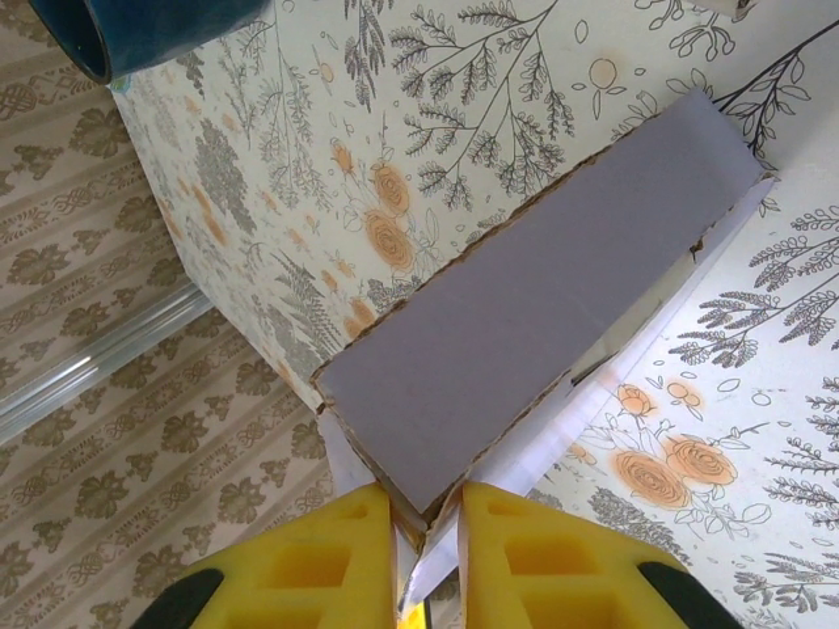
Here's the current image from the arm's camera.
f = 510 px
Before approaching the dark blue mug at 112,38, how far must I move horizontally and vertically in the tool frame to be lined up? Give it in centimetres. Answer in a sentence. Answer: The in-plane displacement from the gripper axis to the dark blue mug at 112,38 amounts to 12.1 cm left and 8.6 cm up.
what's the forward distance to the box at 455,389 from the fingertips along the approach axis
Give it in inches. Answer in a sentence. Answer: Along where the gripper points, the separation between its tips and the box at 455,389 is 0.2 in.
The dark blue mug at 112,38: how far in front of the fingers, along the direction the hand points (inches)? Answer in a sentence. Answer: Only counting the approach direction, the dark blue mug at 112,38 is forward of the fingertip plane by 6.1 in.
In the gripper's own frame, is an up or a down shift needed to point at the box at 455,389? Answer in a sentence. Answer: To aim directly at the box at 455,389, the end effector must shift, in its own frame, up.
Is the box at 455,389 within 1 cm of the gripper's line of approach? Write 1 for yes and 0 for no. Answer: 0
